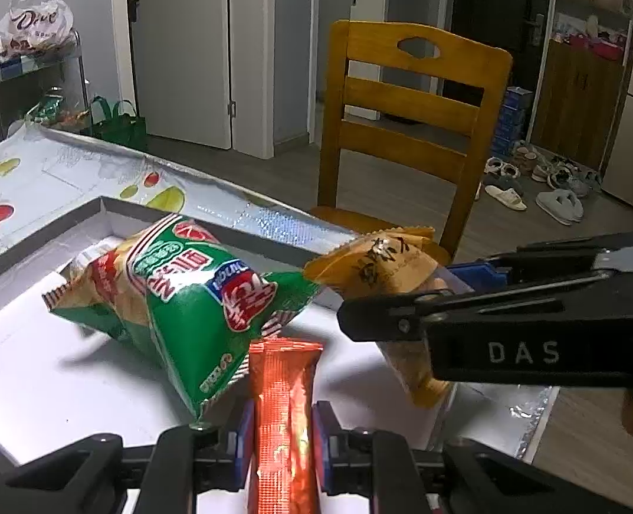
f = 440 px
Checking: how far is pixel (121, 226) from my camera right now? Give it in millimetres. Its depth is about 334 mm.
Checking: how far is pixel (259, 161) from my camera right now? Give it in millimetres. Its depth is about 2463 mm.
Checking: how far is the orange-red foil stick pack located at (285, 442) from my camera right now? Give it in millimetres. Its depth is about 127 mm.
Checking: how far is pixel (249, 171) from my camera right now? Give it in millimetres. Its depth is about 2335 mm.
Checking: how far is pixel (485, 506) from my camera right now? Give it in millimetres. Its depth is about 61 mm.
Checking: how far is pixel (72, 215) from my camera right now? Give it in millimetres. Its depth is about 310 mm.
